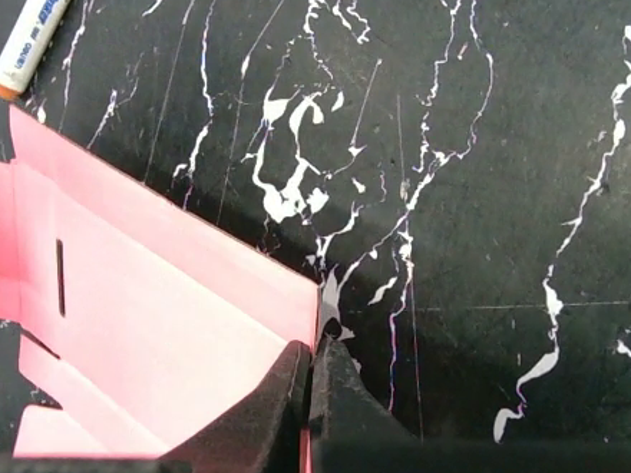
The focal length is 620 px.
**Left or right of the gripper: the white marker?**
Left

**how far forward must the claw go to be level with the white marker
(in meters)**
0.152 m

